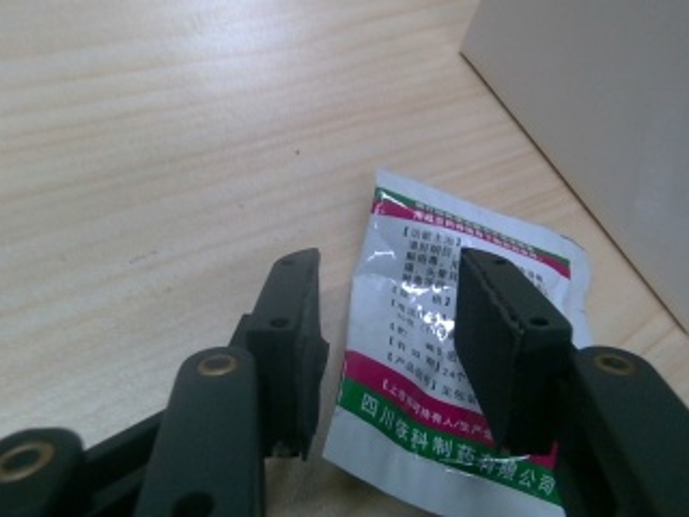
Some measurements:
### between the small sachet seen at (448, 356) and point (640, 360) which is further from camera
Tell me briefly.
The small sachet seen at (448, 356) is more distant.

